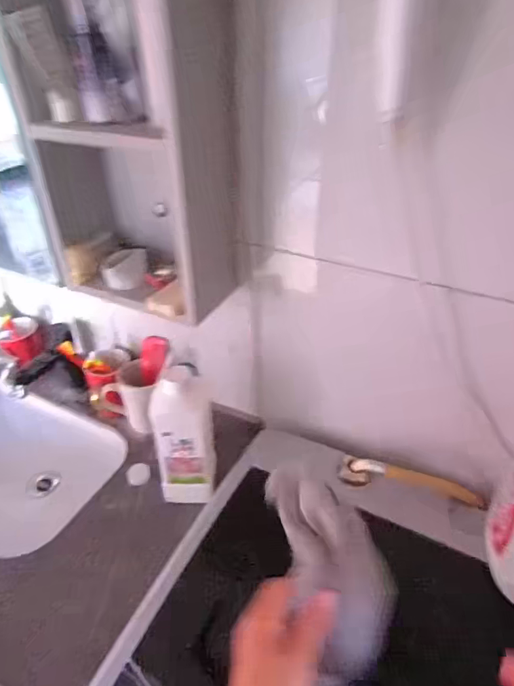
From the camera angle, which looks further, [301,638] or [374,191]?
[374,191]

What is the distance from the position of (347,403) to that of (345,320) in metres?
0.12

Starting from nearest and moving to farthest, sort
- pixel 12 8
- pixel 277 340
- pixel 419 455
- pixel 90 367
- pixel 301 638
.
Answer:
pixel 301 638 < pixel 12 8 < pixel 419 455 < pixel 277 340 < pixel 90 367

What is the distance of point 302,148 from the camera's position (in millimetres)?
601

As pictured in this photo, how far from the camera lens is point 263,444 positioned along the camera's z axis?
2.540 ft

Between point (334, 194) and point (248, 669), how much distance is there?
512 mm

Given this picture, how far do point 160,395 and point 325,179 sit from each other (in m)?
0.36

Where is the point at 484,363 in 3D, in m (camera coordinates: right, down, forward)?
(0.285, 0.026, 0.611)

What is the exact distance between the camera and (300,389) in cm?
72.9

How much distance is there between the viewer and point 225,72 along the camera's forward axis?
1.859 ft

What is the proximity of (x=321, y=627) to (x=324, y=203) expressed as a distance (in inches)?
18.52

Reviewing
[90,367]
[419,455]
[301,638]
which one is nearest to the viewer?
[301,638]

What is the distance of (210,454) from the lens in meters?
0.75

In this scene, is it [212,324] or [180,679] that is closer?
[180,679]

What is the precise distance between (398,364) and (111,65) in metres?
0.50

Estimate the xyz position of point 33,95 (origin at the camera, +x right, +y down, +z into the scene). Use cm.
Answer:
(-26.4, -29.1, 57.8)

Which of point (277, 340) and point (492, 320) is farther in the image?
point (277, 340)

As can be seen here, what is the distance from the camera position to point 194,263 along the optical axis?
0.59 meters

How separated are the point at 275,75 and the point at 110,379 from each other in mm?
552

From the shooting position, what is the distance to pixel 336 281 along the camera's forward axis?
656 millimetres

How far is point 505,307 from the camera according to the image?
58.0 cm

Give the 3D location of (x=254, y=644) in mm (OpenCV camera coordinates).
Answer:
(-2, 245, 388)

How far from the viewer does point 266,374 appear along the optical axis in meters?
0.77
